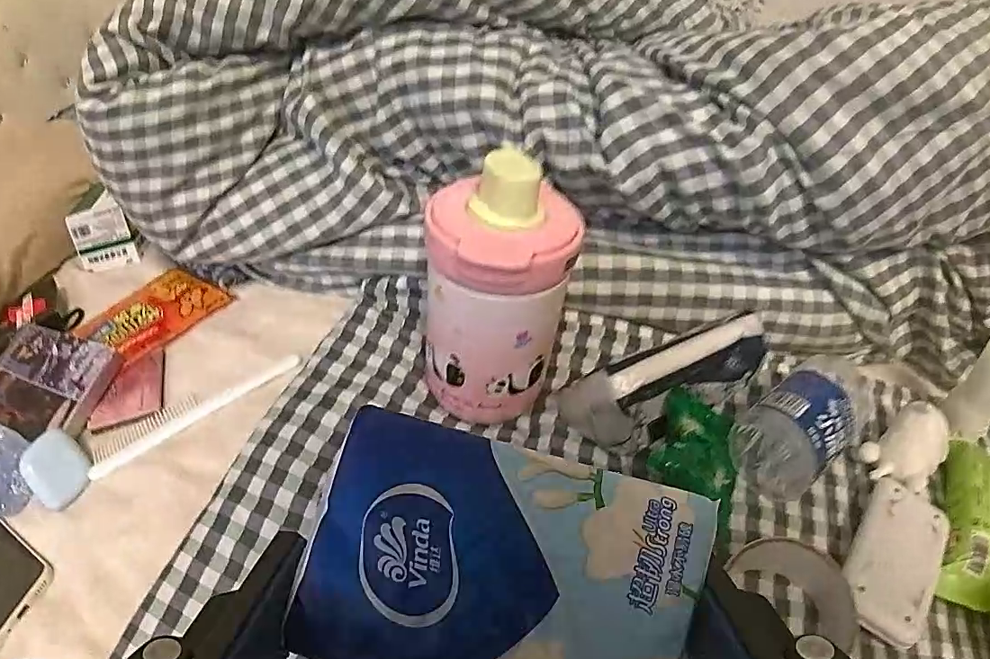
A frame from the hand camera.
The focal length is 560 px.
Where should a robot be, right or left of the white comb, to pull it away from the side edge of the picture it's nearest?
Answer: Right
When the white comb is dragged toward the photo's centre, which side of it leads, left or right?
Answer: Right
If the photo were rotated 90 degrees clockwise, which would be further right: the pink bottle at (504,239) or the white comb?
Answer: The pink bottle
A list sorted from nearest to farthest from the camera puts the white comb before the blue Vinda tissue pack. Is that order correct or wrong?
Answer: Wrong
